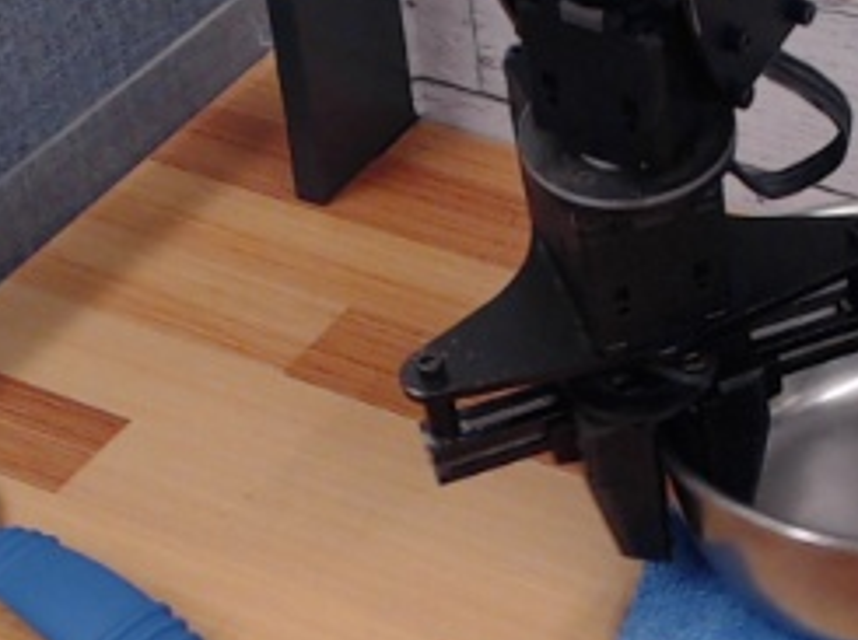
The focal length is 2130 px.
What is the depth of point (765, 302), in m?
0.42
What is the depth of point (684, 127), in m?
0.38
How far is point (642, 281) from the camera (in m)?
0.41
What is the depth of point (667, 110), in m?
0.37
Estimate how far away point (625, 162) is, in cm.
38.2
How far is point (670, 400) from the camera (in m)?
0.44
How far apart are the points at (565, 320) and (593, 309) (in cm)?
1.6
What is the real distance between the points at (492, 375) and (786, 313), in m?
0.07
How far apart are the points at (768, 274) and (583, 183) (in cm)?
5.9
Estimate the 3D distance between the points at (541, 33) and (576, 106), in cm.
1.5
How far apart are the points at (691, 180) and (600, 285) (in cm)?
3.2
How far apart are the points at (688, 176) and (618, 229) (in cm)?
2.0
